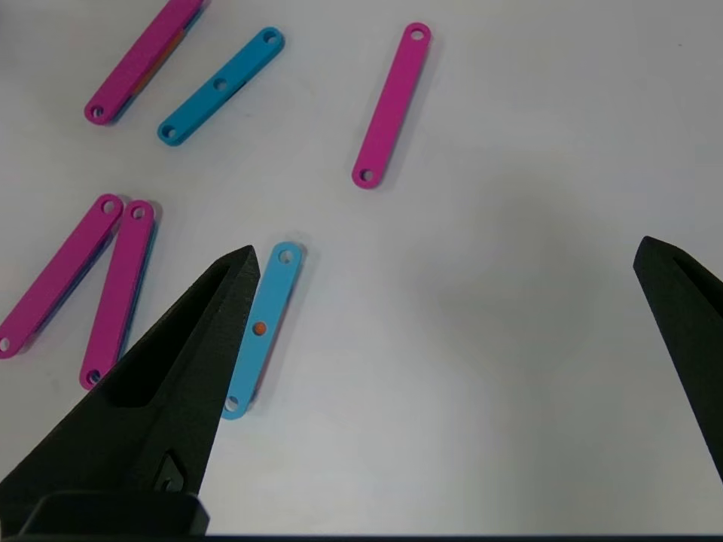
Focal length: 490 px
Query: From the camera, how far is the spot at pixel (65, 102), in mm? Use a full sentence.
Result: Relative to the camera, the spot at pixel (65, 102) sits at a depth of 390mm.
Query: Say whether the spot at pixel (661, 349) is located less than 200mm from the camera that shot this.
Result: no
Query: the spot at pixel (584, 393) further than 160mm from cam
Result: yes
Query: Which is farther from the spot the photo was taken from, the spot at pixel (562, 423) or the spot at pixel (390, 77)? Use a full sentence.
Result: Checking the spot at pixel (562, 423) against the spot at pixel (390, 77), the farther from the camera turns out to be the spot at pixel (390, 77).
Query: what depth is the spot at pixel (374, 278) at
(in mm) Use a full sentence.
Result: The distance between the lens and the spot at pixel (374, 278) is 334mm.
